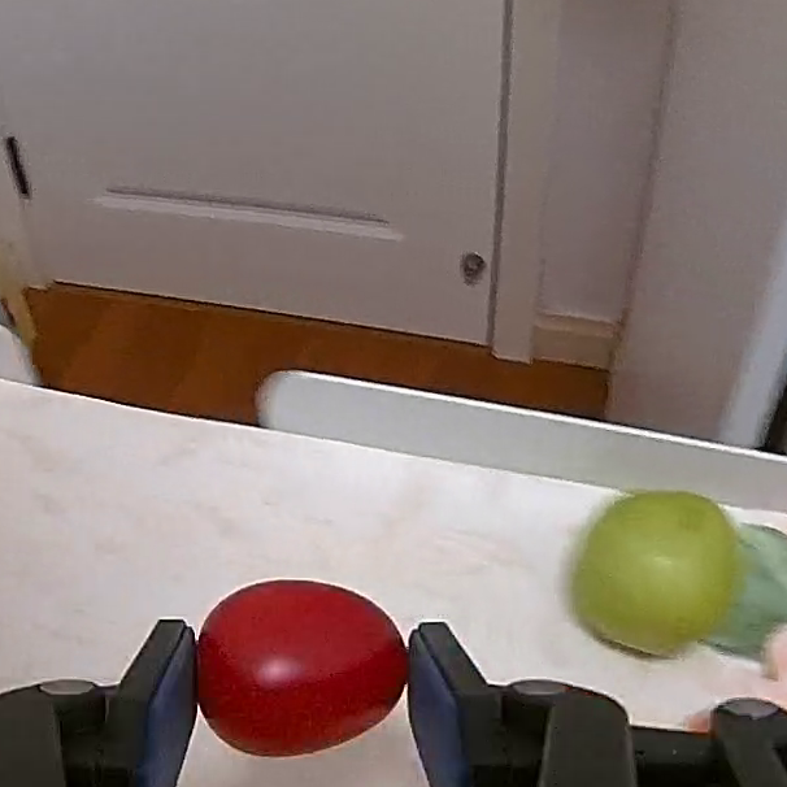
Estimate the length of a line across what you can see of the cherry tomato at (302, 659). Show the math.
Actual size: about 2.5 cm
Edge pixels: (302, 581), (302, 752)
Size in pixels = 752 - 581 = 171 px
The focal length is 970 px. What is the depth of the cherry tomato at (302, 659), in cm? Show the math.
Distance from the camera = focal length * actual size / size in pixels = 970 * 2.5 / 171 = 14.2 cm
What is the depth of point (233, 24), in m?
1.194
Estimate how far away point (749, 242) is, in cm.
39.6
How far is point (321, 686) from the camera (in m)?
0.131
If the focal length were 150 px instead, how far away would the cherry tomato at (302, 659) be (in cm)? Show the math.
Distance from the camera = focal length * actual size / size in pixels = 150 * 2.5 / 171 = 2.2 cm
